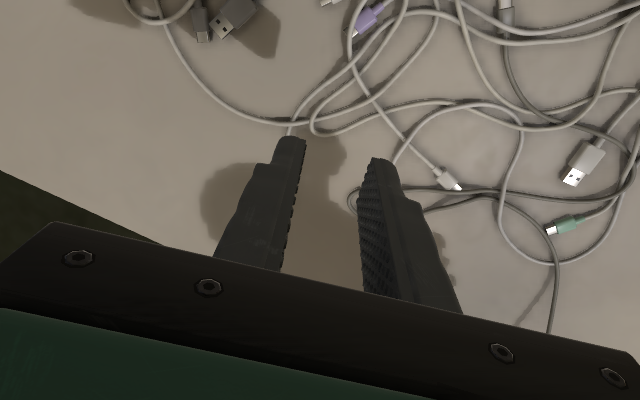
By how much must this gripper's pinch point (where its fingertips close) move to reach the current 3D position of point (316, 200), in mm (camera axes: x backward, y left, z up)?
(-140, 8, -12)

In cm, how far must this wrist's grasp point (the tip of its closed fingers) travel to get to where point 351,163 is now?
12.7

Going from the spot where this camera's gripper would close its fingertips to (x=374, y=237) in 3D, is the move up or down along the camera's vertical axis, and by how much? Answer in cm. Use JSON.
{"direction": "down", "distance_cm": 2.4}

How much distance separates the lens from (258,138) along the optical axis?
305 mm

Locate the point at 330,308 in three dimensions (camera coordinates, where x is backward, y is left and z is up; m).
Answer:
(-0.071, -0.002, -0.018)

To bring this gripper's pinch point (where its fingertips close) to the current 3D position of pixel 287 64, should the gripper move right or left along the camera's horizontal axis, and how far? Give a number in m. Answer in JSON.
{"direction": "left", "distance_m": 0.027}

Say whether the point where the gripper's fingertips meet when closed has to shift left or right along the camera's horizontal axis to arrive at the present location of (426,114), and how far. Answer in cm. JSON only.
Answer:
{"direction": "right", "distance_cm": 6.8}

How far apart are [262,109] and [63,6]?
5.53 inches

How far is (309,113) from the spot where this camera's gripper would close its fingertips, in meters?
0.120

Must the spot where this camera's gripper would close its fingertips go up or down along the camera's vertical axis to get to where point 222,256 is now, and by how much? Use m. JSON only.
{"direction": "down", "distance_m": 0.024}

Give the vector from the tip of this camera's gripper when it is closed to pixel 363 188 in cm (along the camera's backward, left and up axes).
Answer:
(0.3, -1.3, -0.7)

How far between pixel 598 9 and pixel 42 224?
143.2 cm

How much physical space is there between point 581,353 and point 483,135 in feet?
0.789

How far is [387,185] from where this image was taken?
0.155 metres

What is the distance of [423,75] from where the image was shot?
28.0 centimetres

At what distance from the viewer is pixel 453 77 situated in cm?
28.0

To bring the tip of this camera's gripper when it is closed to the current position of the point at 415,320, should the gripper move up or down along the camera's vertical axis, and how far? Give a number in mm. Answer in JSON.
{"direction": "down", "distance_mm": 33}

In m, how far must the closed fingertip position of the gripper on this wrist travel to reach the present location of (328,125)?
0.120

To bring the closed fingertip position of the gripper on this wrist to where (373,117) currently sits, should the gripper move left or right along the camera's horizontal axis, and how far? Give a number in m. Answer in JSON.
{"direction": "right", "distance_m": 0.031}

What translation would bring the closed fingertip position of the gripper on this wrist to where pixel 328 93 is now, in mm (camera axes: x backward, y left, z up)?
(-103, 0, 61)
